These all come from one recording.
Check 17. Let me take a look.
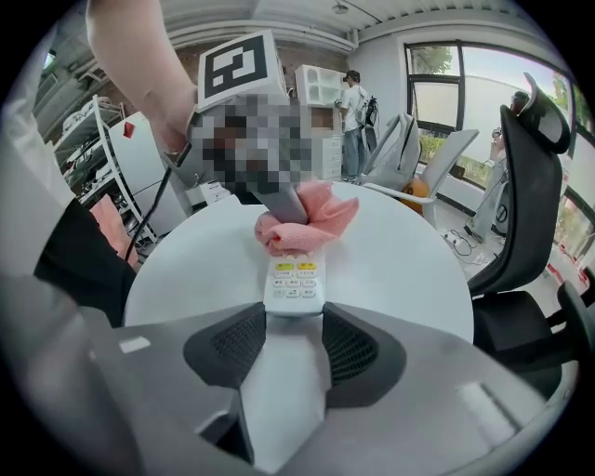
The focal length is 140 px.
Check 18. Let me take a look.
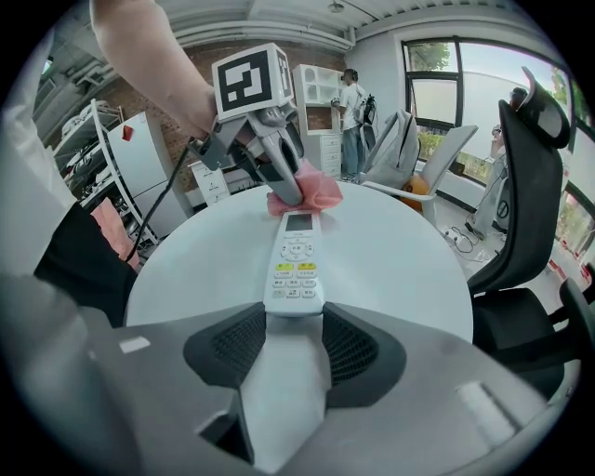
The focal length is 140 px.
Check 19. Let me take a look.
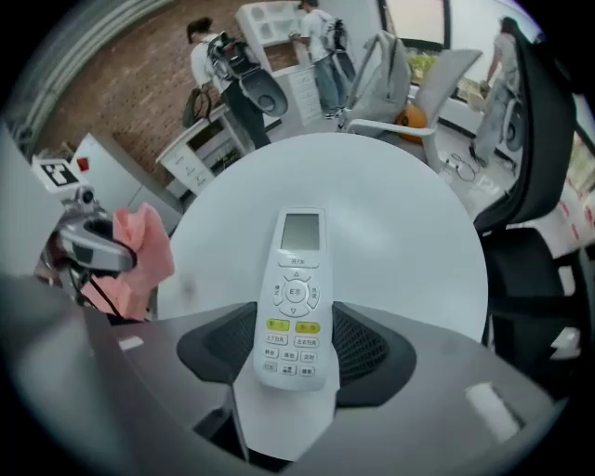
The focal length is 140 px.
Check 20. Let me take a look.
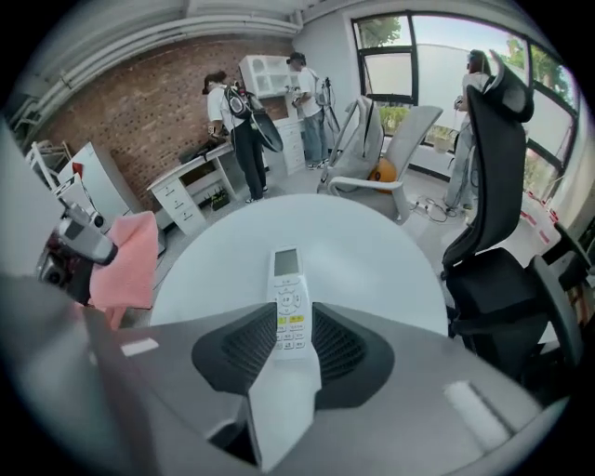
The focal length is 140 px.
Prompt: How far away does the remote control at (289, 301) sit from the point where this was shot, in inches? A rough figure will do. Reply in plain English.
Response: Approximately 6 inches.

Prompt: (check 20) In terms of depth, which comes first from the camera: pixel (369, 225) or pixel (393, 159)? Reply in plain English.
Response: I'd say pixel (369, 225).

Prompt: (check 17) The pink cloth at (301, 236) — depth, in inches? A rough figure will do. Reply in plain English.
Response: It's 5 inches away.

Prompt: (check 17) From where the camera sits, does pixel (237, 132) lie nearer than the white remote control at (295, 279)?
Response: yep

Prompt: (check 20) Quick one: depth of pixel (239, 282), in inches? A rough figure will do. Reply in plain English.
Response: Pixel (239, 282) sits about 8 inches away.

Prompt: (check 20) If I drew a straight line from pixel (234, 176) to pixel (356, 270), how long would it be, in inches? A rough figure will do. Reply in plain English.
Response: I'd say 91 inches.

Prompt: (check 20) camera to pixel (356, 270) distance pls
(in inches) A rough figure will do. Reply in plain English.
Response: Roughly 7 inches from the viewpoint.

